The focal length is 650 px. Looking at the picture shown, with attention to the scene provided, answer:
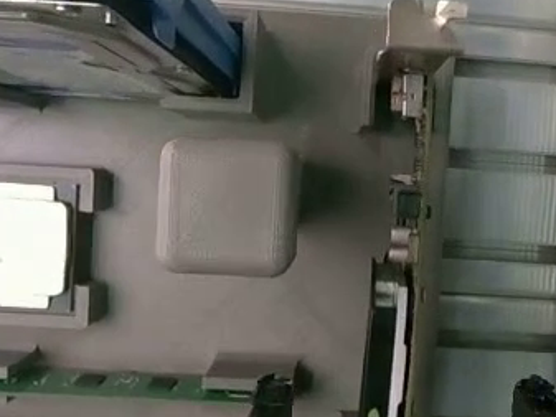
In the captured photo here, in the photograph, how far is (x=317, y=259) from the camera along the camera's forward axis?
0.278 metres

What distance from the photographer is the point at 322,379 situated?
281 millimetres

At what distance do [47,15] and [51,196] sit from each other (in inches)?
5.76

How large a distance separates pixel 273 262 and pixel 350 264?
14.2 cm

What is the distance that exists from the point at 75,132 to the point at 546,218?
204 millimetres

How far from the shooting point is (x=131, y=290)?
286 mm

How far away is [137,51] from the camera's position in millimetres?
170

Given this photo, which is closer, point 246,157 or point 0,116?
point 246,157

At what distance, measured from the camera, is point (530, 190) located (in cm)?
27.3

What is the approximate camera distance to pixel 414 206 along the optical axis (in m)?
0.202

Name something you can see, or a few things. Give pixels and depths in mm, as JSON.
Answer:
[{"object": "gpu", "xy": [405, 277], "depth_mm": 204}, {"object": "hard drive", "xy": [12, 37], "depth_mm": 160}, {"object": "holder", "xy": [228, 210], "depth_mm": 139}]

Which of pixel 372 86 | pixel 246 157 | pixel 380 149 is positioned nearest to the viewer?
pixel 246 157

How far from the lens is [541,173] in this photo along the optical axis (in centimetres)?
27.2

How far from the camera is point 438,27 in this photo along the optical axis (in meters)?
0.152

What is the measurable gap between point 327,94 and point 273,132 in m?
0.028

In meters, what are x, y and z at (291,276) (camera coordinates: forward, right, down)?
(0.280, 0.006, 0.029)

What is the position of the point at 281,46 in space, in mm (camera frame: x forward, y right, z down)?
(275, 2, -68)

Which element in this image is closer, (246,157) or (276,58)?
(246,157)
